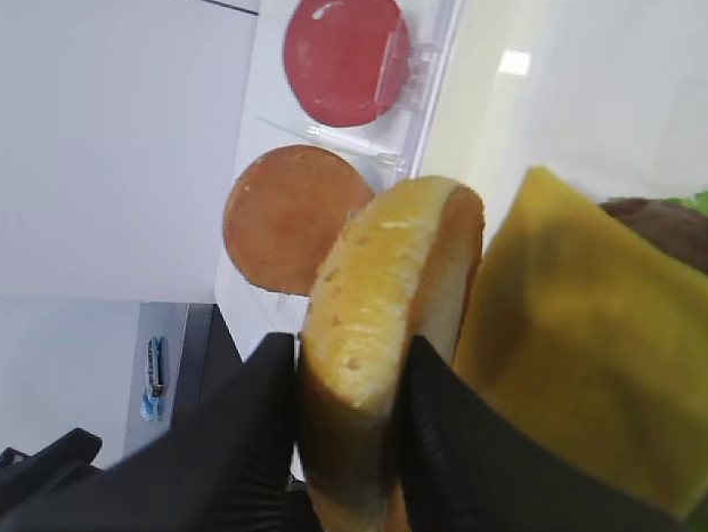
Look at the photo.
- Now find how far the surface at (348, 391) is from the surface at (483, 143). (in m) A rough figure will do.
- 0.20 m.
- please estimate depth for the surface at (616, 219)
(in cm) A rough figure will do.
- 15 cm.
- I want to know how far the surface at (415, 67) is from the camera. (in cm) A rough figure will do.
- 34 cm.
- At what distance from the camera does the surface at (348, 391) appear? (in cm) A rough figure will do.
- 10 cm.
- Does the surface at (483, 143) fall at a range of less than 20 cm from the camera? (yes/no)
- No.
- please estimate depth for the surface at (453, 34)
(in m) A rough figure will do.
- 0.26 m.
